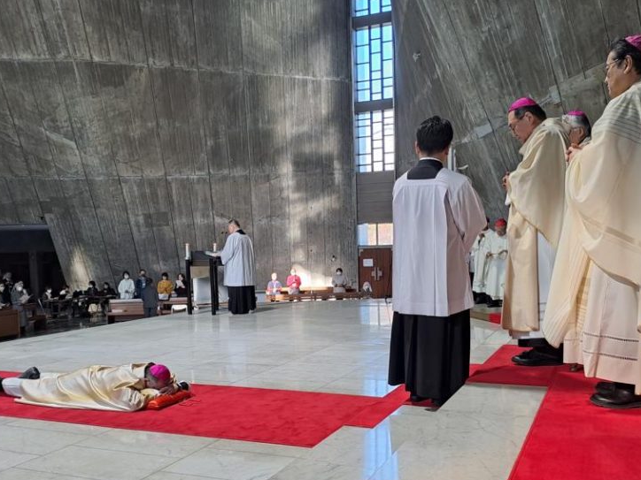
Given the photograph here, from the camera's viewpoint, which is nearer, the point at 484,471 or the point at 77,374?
the point at 484,471

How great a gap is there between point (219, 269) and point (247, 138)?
3933 millimetres

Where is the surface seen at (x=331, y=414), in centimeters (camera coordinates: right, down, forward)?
(7, 106, 349)

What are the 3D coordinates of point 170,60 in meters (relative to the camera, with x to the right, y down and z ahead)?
(-4.12, -4.96, 16.05)

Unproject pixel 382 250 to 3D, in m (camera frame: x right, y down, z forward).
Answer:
(1.95, 0.34, 17.98)

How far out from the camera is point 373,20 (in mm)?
18364

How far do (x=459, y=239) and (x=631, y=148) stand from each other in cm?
109

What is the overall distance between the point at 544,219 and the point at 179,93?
1438 cm

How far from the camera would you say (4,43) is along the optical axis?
15395mm

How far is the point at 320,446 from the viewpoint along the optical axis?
8.87 ft

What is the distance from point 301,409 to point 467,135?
855 centimetres

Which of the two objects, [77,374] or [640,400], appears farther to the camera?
[77,374]

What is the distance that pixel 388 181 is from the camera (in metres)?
18.3

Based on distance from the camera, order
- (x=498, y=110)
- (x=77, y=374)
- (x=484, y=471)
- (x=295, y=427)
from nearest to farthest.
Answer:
(x=484, y=471), (x=295, y=427), (x=77, y=374), (x=498, y=110)

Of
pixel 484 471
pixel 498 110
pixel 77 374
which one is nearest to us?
pixel 484 471

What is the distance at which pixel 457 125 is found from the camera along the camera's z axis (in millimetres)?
11316

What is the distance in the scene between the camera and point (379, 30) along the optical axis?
18.6 metres

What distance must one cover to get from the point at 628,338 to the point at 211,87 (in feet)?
51.0

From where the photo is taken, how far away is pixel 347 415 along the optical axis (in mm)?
3432

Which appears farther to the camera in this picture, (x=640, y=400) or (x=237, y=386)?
(x=237, y=386)

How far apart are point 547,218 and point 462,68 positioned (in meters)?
7.32

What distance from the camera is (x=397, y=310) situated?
10.5 feet

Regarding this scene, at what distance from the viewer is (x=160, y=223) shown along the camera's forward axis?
674 inches
